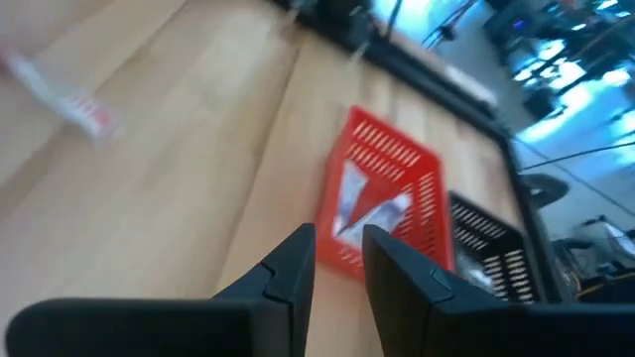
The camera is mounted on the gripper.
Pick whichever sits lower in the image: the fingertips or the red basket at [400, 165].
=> the fingertips
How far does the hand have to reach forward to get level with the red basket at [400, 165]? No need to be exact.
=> approx. 23 cm
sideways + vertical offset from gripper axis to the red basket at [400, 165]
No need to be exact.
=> 8 cm to the right and 5 cm down
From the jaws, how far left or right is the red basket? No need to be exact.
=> 8 cm to the right
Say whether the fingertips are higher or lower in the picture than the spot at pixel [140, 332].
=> higher
